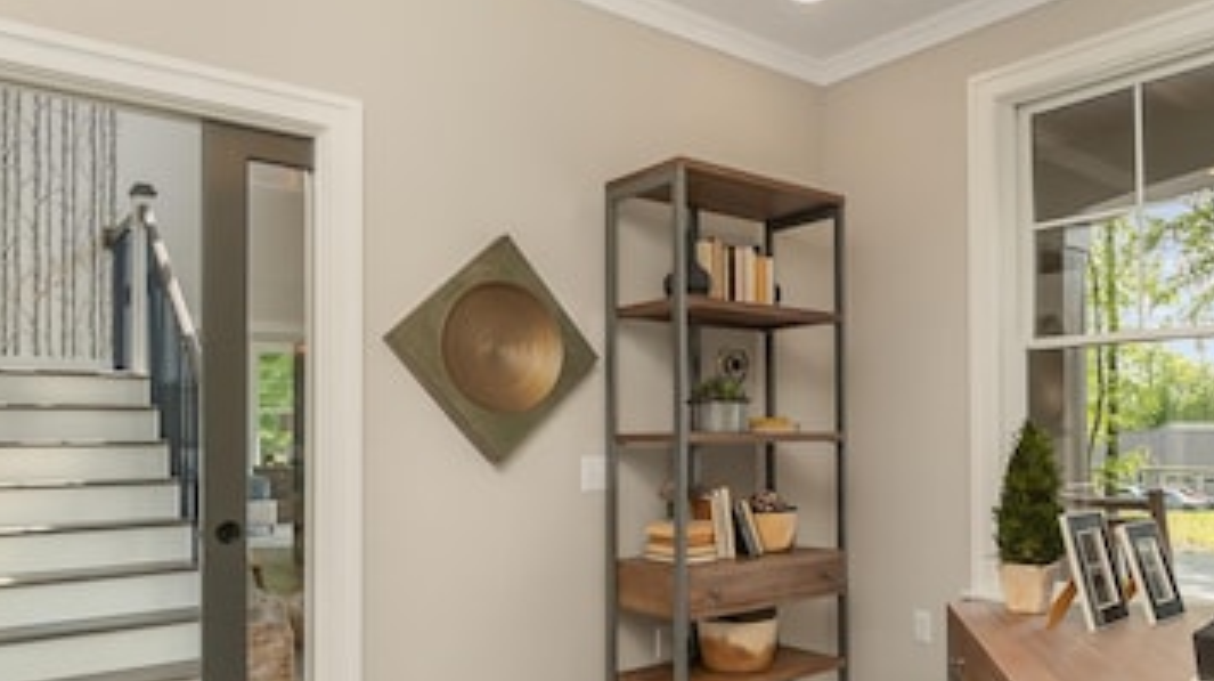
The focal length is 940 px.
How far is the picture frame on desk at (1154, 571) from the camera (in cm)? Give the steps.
Edge pixels: (1135, 519), (1166, 622)
Actual size ~ 24.2 cm
Size in pixels = sqrt((1166 - 1135)**2 + (622 - 519)**2) = 108 px
Distance = focal length * actual size / size in pixels = 940 * 24.2 / 108 = 210.6 cm
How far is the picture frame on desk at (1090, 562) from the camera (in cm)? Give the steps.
Edge pixels: (1081, 510), (1106, 627)
Actual size ~ 26.6 cm
Size in pixels = sqrt((1106 - 1081)**2 + (627 - 510)**2) = 120 px
Distance = focal length * actual size / size in pixels = 940 * 26.6 / 120 = 208.4 cm
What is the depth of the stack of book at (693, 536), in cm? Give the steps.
Edge pixels: (645, 539), (717, 539)
Actual size ~ 23.8 cm
Size in pixels = 717 - 645 = 72 px
Distance = focal length * actual size / size in pixels = 940 * 23.8 / 72 = 310.7 cm
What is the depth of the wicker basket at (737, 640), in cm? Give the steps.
Edge pixels: (696, 643), (777, 643)
Actual size ~ 27.9 cm
Size in pixels = 777 - 696 = 81 px
Distance = focal length * actual size / size in pixels = 940 * 27.9 / 81 = 323.8 cm
